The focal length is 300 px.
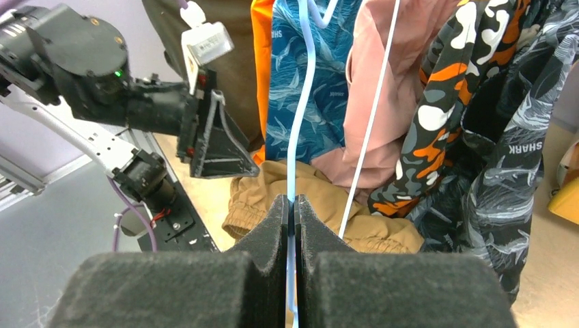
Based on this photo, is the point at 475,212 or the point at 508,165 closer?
the point at 508,165

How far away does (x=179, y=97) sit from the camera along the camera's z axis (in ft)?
1.05

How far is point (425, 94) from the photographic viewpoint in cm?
29.5

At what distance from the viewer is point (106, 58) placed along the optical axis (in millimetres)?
237

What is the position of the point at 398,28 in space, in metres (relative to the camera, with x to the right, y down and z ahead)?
(0.119, -0.162, 0.340)

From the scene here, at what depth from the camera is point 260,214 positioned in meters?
0.49

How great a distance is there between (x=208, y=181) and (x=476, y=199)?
0.53 metres

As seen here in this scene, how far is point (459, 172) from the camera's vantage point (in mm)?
498

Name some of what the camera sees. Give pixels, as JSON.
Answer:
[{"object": "shorts", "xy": [273, 191]}]

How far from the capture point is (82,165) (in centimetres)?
76.5

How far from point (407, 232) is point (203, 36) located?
35.5 cm

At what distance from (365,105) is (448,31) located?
0.11 meters

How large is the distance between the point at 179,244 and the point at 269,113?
0.33 metres

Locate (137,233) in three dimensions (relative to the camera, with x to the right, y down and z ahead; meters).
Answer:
(-0.331, 0.135, 0.618)

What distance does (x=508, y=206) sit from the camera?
310mm

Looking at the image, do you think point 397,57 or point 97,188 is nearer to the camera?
point 397,57

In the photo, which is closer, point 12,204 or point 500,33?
point 500,33

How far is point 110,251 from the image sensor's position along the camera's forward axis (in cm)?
60.3
